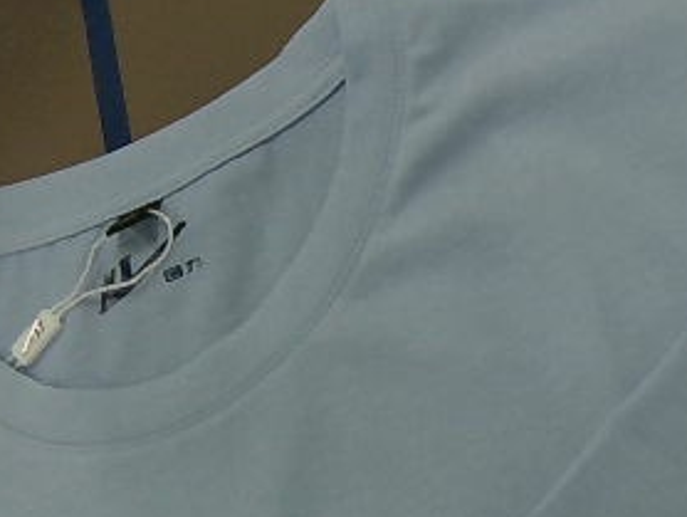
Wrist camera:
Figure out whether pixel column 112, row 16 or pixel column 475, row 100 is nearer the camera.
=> Pixel column 475, row 100
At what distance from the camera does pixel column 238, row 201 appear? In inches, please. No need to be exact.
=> ~14 inches
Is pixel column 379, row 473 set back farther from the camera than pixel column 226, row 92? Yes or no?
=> No
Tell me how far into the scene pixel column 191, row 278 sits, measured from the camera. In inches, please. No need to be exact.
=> ~14 inches
